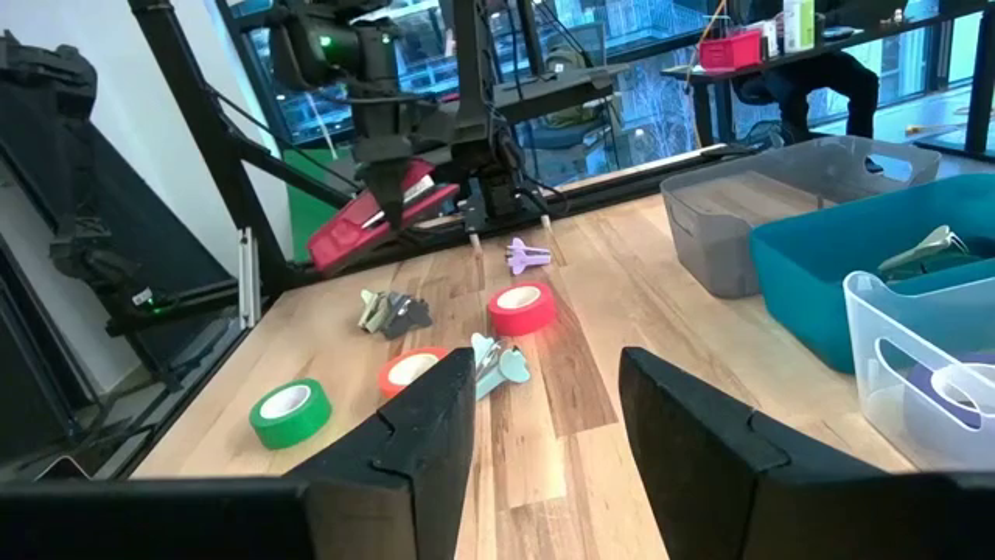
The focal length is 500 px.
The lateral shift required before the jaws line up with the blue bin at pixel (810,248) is 23.4 centimetres right.
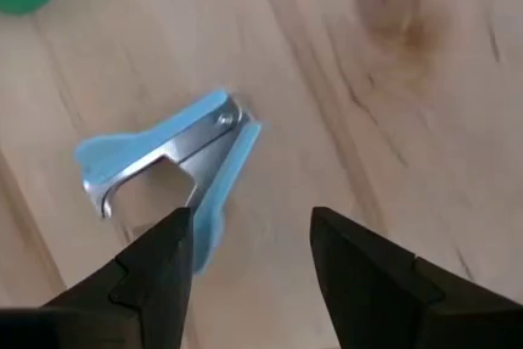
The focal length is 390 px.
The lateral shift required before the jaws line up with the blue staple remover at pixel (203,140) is 1.6 centimetres left.
